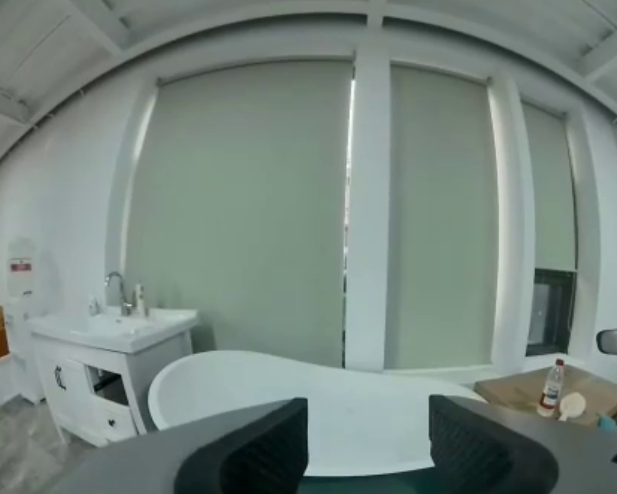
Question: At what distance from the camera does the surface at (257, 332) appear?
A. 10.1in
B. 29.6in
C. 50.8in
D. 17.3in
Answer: C.

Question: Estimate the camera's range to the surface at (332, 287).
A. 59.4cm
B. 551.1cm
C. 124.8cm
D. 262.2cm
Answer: C.

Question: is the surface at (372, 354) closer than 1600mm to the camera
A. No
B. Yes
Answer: B.

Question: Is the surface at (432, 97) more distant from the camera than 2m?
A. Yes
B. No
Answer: B.

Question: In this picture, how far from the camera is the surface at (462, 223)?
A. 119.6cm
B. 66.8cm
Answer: A.

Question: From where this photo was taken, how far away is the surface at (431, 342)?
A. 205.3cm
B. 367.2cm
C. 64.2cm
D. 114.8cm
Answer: D.

